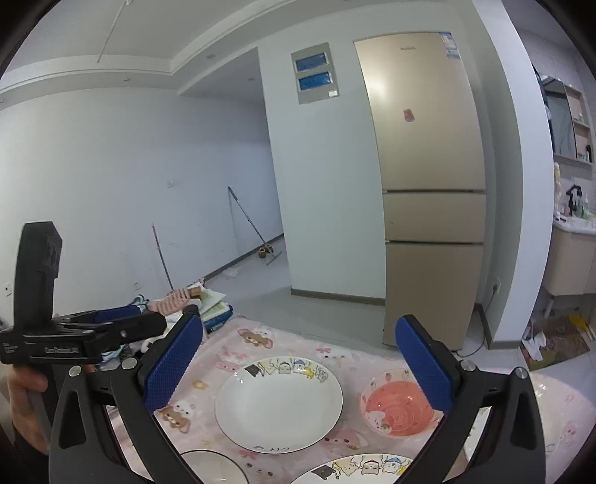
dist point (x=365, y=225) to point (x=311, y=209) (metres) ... 0.5
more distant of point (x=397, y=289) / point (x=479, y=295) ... point (x=479, y=295)
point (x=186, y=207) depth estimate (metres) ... 2.4
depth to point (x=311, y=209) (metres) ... 1.8
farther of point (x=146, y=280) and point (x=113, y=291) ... point (x=146, y=280)
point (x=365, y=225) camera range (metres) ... 1.6
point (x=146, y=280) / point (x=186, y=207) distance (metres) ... 0.9
